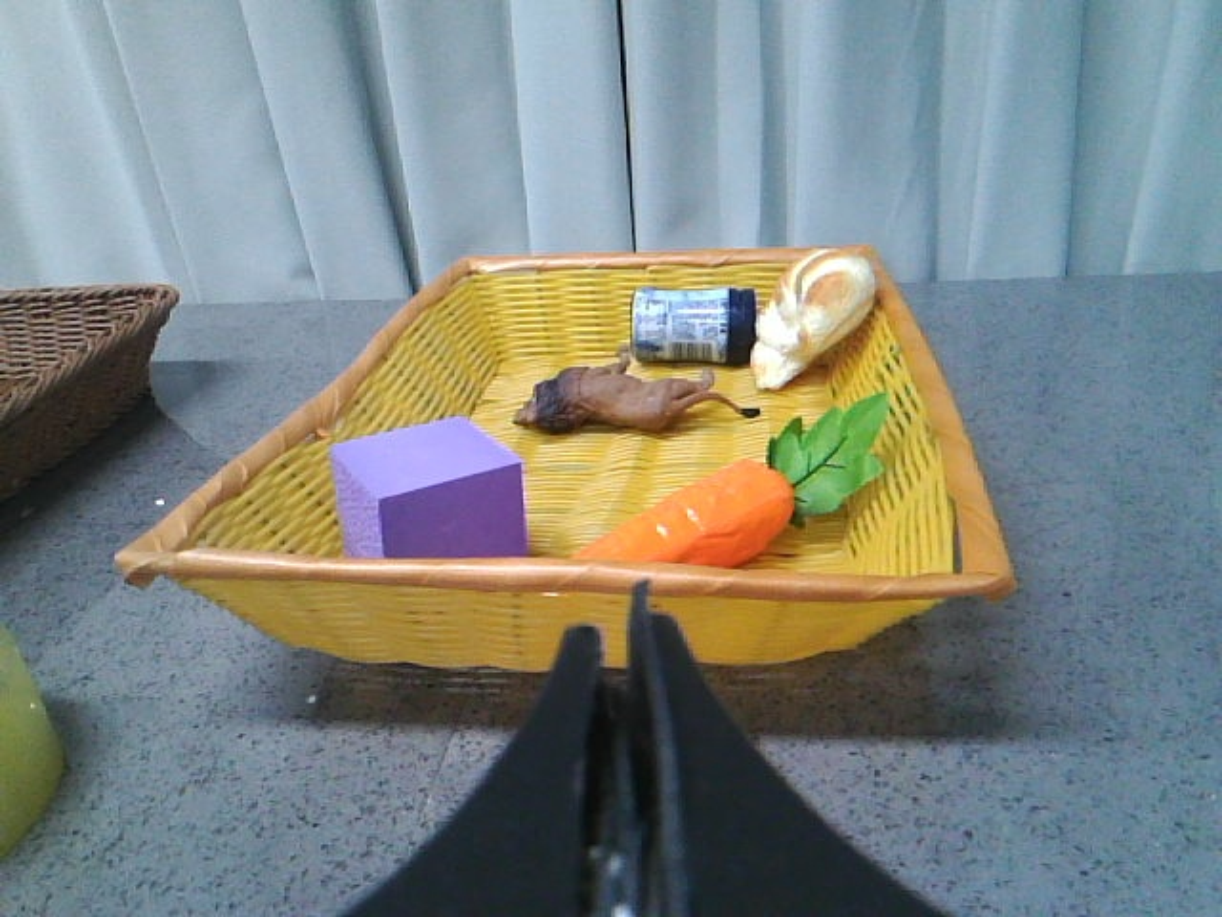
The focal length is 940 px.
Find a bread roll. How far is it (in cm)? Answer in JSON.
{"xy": [812, 314], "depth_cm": 50.2}
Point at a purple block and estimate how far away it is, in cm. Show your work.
Pixel: (428, 488)
Opposite edges: (335, 487), (524, 487)
Apparent size = 524 − 335 = 189 px
Physical size ≈ 7.3 cm
Depth = focal length × physical size ÷ apparent size = 940 × 7.3 ÷ 189 = 36.3 cm
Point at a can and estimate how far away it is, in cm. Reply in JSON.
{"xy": [694, 325], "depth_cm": 60.1}
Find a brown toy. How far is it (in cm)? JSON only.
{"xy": [611, 402], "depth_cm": 52.9}
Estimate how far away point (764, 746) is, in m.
0.327
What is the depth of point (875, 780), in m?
0.311
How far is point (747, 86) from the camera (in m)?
0.703
